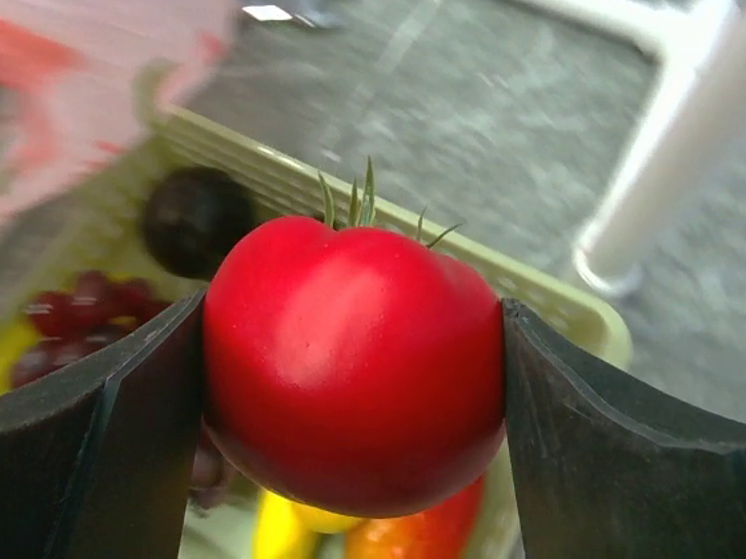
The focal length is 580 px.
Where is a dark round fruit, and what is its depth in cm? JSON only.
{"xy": [197, 213], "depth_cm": 31.0}
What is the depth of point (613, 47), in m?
0.413
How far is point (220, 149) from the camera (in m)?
0.316
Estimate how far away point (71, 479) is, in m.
0.077
